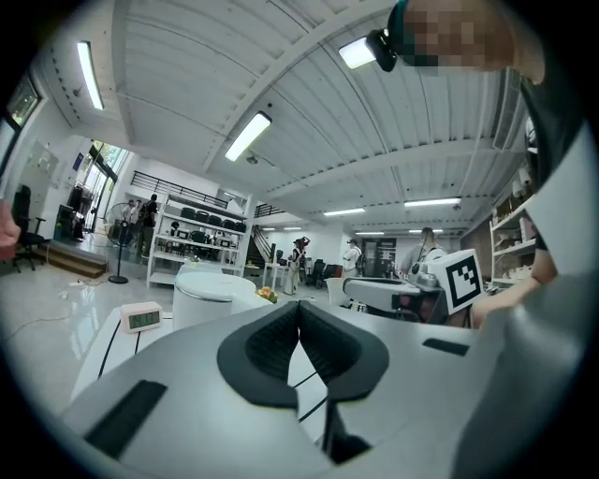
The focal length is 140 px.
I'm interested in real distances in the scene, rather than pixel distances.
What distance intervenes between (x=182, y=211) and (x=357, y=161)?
136.98 inches

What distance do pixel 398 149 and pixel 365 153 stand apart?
0.54 m

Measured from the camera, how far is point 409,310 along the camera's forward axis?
13.7 cm

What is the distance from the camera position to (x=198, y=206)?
2.73 m

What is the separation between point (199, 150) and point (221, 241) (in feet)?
6.75

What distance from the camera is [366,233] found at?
5.04 metres

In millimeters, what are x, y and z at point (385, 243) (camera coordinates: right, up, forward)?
(3402, -306, 5013)

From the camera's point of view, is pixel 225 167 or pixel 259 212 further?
pixel 259 212

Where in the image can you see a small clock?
(141,317)

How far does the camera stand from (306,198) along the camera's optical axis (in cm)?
421.5

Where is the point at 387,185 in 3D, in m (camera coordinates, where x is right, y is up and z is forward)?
(2.009, 1.140, 2.790)

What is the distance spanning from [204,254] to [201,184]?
3963 mm

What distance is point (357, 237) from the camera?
549.3cm

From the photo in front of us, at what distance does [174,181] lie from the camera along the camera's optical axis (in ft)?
18.12

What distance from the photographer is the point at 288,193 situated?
11.738 ft

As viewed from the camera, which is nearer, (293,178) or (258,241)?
(293,178)

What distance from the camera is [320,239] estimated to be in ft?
17.34

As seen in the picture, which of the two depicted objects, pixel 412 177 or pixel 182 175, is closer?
pixel 412 177
